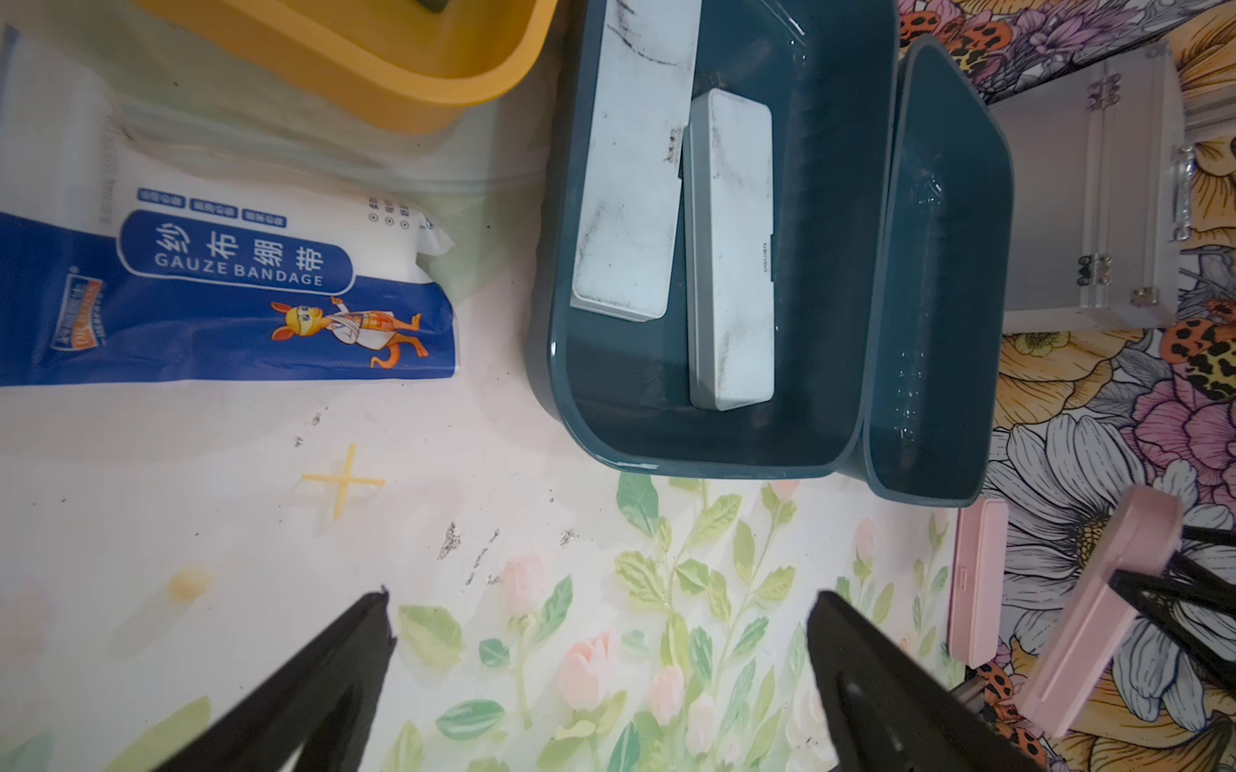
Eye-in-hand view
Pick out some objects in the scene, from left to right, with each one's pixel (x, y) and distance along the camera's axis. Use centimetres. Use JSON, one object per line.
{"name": "blue gauze bandage package", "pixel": [120, 262], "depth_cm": 13.8}
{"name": "white rectangular box", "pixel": [631, 193], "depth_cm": 24.3}
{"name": "white rectangular box", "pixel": [728, 164], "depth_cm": 28.0}
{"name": "dark blue plastic bin", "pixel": [824, 71], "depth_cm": 35.4}
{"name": "dark blue plastic bin", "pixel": [938, 304], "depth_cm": 48.6}

